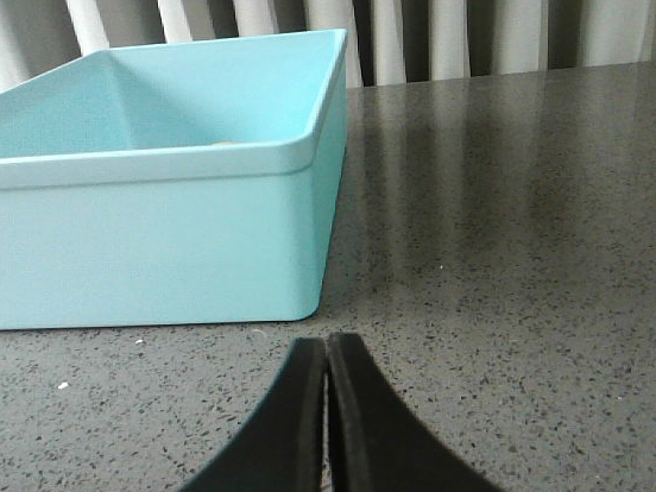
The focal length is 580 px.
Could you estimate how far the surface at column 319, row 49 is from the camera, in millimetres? I'd estimate 535 millimetres.
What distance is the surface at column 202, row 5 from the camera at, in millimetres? About 748 millimetres from the camera.
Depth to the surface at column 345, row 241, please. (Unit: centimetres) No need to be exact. Estimated at 39 centimetres.
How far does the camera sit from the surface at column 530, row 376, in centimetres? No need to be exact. Close to 26 centimetres.
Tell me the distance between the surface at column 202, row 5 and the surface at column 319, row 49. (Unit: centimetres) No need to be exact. It's about 29 centimetres.
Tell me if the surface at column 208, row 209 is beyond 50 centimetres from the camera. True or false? false
